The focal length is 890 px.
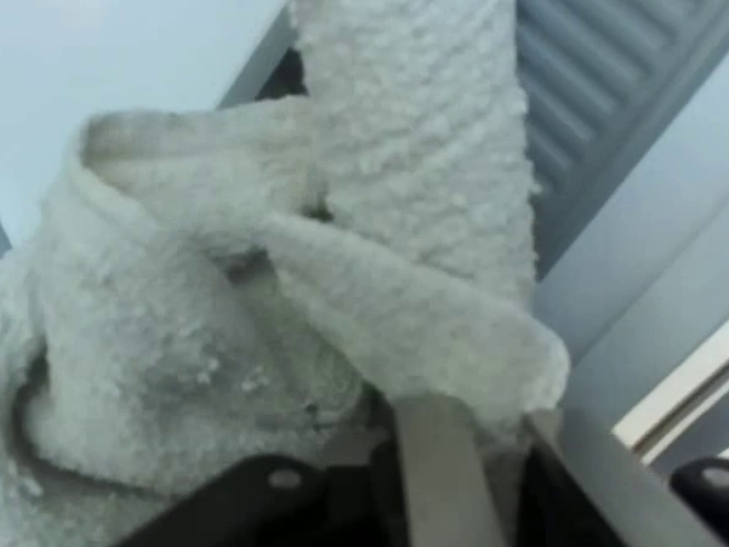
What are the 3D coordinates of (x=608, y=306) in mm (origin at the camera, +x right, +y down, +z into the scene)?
(45, 6, 171)

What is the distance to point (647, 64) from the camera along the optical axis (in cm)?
15.7

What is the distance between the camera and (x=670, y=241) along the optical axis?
16.3cm

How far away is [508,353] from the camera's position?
138 millimetres

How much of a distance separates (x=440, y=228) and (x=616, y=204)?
42 millimetres

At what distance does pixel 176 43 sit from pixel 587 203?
0.098 m

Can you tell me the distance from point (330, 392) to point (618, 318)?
5.7 cm

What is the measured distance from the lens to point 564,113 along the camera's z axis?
16.6 cm

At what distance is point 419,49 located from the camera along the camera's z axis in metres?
0.135

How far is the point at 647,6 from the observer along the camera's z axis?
0.509 ft

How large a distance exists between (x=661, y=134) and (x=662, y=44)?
0.59 inches

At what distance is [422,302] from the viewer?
0.138 metres

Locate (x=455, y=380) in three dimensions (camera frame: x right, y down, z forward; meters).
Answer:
(0.014, 0.016, 0.139)

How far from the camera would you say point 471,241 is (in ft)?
0.465

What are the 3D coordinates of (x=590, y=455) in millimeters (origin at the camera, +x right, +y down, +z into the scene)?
(29, 24, 120)

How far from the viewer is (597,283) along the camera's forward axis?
6.73 inches
